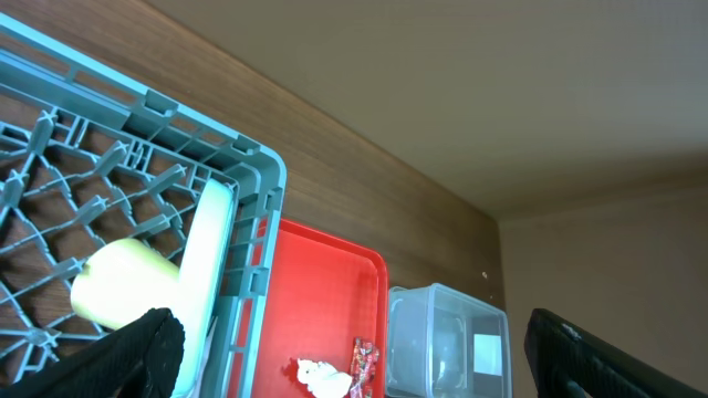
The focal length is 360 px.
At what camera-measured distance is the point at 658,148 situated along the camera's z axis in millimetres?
676

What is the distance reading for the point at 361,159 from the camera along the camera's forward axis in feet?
2.257

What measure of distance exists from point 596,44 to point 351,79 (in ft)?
1.092

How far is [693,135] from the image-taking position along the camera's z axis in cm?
62.9

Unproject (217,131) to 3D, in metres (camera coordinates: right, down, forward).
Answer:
(-0.142, -0.071, 0.370)

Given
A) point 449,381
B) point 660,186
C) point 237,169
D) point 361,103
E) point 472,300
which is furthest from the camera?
point 660,186

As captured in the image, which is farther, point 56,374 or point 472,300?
point 472,300

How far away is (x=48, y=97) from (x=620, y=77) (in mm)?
701

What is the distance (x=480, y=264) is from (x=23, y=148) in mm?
935

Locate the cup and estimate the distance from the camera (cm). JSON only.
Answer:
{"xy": [123, 286], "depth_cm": 29.4}

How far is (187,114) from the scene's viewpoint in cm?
34.9

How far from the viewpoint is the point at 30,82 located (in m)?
0.316

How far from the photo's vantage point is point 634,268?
83.8 centimetres

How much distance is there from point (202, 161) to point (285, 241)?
159 mm

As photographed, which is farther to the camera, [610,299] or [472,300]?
[610,299]

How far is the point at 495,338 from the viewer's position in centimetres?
76.7

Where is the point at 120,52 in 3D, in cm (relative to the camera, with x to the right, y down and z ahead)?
(-26.9, -17.0, 40.8)

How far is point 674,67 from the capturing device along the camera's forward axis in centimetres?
49.1

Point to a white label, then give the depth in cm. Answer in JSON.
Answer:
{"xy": [483, 354], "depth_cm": 77.0}
